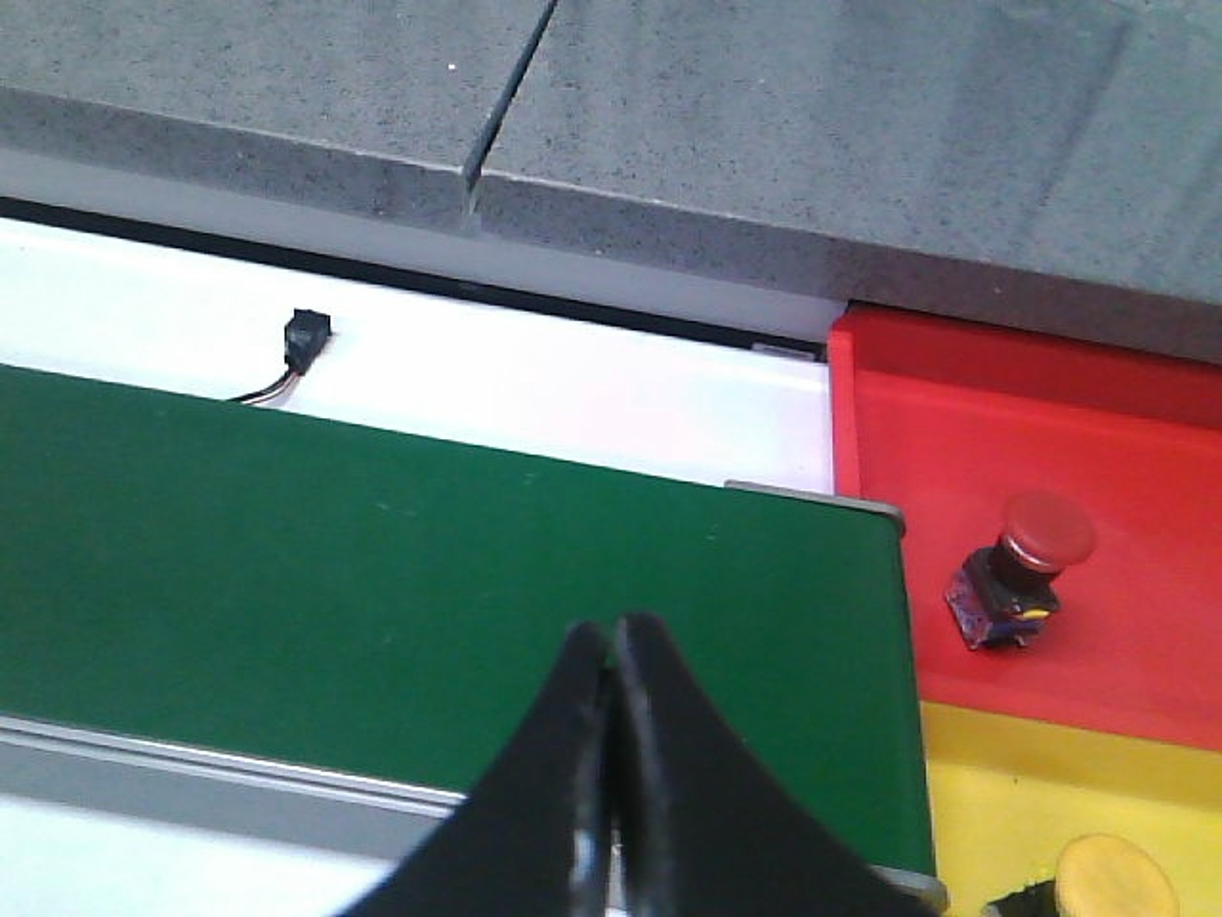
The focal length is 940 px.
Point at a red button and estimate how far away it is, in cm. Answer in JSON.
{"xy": [1051, 526], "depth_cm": 39.8}
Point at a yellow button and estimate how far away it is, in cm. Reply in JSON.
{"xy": [1110, 877], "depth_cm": 29.7}
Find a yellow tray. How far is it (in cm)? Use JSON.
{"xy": [1020, 788], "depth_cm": 39.6}
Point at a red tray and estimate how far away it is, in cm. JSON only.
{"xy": [957, 415], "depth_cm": 55.4}
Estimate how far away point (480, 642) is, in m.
0.34
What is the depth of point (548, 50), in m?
0.61
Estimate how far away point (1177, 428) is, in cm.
56.2
